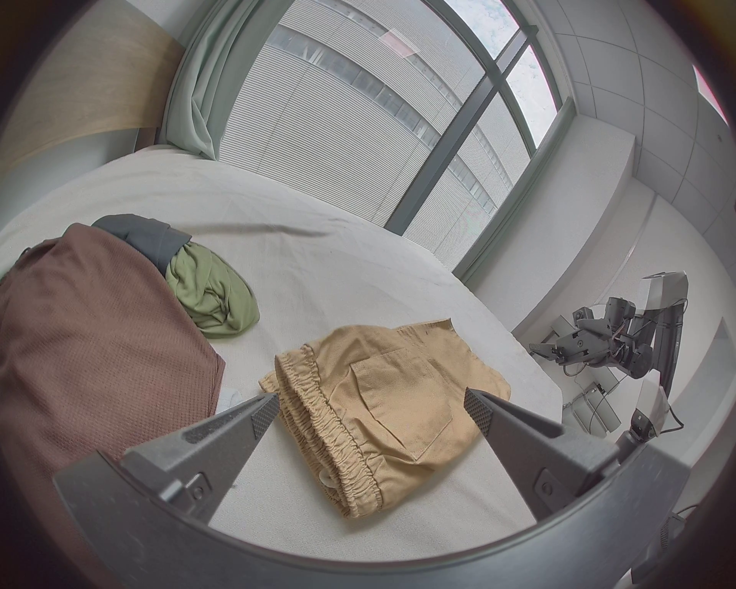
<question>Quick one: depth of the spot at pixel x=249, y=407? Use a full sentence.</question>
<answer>The spot at pixel x=249, y=407 appears at a camera distance of 7 cm.</answer>
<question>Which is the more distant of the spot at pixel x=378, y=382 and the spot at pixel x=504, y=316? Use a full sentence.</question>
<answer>Of the two, the spot at pixel x=378, y=382 and the spot at pixel x=504, y=316, the farther is the spot at pixel x=504, y=316.</answer>
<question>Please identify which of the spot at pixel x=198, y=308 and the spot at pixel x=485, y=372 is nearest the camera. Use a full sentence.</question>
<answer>Between the spot at pixel x=198, y=308 and the spot at pixel x=485, y=372, the lens is nearest to the spot at pixel x=198, y=308.</answer>
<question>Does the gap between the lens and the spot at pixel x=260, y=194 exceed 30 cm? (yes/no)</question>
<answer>Yes</answer>
